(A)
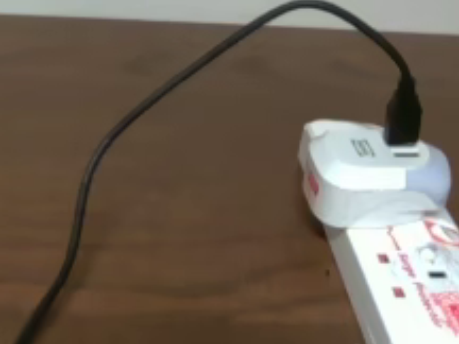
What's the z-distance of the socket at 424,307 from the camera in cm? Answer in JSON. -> {"estimate_cm": 30.5}
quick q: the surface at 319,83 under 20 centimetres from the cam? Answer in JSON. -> {"estimate": false}
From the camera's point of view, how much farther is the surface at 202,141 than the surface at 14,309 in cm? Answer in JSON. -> {"estimate_cm": 13.4}
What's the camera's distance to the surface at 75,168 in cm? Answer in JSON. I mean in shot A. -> {"estimate_cm": 40.7}
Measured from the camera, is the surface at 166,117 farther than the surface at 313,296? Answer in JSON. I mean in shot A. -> {"estimate": true}
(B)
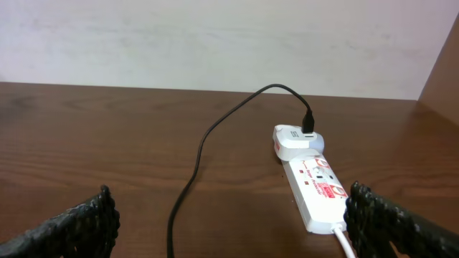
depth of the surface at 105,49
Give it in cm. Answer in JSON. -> {"estimate_cm": 55.0}
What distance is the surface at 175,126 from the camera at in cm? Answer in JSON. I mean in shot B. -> {"estimate_cm": 45.3}
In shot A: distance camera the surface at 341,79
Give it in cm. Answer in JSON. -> {"estimate_cm": 53.8}
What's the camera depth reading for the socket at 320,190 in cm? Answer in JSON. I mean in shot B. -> {"estimate_cm": 28.8}
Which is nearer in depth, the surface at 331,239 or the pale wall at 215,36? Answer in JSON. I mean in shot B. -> {"estimate": "surface at 331,239"}
